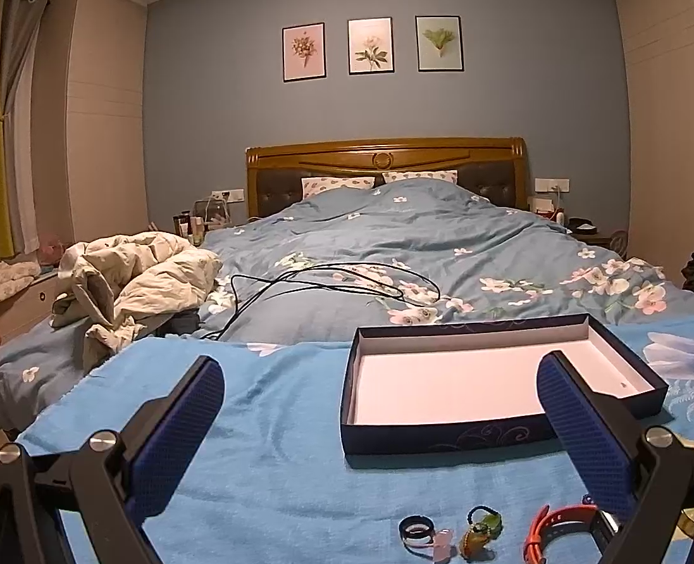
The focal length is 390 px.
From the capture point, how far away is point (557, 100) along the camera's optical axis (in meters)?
2.099

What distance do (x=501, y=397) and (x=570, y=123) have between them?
2.507 m

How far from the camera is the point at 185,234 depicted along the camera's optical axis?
2401mm

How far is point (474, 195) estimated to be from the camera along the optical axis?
2.126 m

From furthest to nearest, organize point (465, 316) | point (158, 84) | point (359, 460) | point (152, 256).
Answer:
1. point (158, 84)
2. point (152, 256)
3. point (465, 316)
4. point (359, 460)

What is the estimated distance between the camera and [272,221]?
2026mm

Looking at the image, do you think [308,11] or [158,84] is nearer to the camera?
[308,11]

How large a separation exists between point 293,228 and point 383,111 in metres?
1.099

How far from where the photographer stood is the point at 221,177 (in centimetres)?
261.1

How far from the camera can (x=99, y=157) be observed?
216.1 cm

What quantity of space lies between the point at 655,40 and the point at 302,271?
2508 millimetres

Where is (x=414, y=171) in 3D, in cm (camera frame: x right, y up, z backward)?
(41.1, 67.6, -229.3)

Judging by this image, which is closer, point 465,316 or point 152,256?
point 465,316

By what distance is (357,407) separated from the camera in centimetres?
35.9

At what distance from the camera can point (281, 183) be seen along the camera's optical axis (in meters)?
2.438

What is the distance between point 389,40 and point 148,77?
1.871m

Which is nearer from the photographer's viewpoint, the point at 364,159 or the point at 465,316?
the point at 465,316

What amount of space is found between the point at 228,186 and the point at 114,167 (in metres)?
0.878

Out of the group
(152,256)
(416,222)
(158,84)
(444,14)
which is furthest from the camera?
(158,84)

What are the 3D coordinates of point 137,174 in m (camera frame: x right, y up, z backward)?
(-1.619, 0.777, -2.591)

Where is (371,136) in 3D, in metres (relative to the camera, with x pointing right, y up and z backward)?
(0.146, 0.931, -2.378)

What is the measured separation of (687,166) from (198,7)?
347.0cm

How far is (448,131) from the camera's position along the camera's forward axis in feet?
7.514
